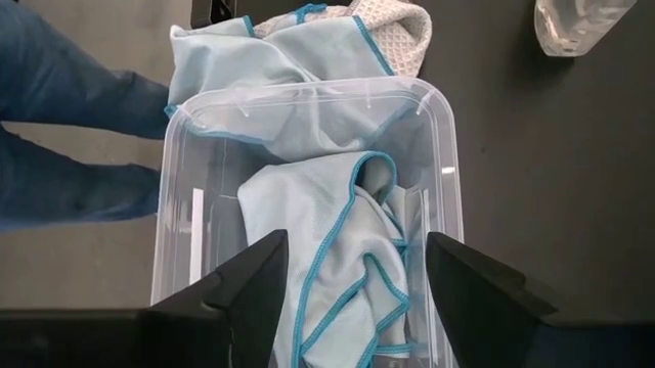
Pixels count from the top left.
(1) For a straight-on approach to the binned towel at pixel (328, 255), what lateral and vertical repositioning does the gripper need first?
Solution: 0.4 inches to the left; 3.1 inches down
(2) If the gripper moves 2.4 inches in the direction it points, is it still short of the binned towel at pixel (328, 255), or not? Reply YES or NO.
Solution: YES
